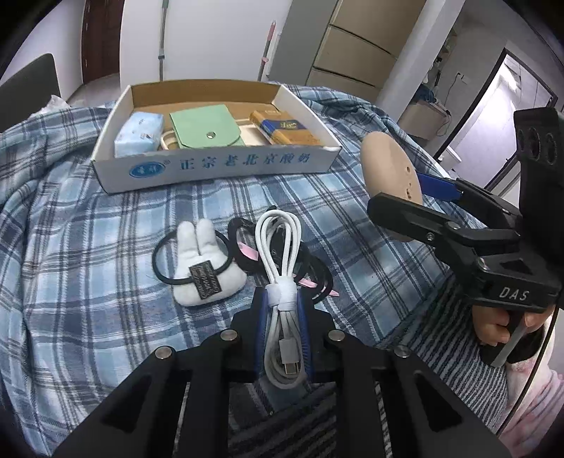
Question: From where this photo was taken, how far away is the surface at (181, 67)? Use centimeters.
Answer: Around 85.4cm.

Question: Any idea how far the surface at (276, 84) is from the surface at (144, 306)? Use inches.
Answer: I get 13.5in.

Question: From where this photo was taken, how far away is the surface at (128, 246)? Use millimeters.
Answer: Estimated at 132mm.

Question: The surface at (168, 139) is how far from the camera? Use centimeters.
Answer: The depth is 19.3cm.

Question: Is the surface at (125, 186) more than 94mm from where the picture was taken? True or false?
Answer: True

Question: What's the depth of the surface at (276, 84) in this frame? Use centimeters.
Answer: Close to 28.3cm.

